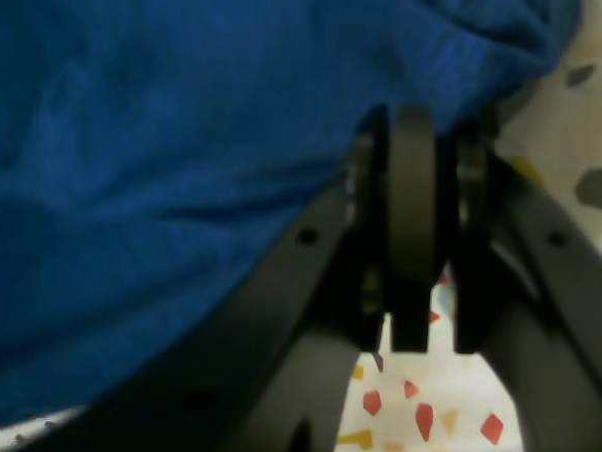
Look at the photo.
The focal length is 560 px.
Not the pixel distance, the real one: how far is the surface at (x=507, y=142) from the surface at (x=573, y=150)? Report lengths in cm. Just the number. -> 1.9
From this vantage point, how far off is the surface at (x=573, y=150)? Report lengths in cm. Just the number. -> 14.4
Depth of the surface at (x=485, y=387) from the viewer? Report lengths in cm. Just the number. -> 18.7
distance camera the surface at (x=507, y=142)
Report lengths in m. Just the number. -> 0.155
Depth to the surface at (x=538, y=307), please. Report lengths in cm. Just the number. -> 6.9
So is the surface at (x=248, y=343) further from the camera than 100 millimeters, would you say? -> no
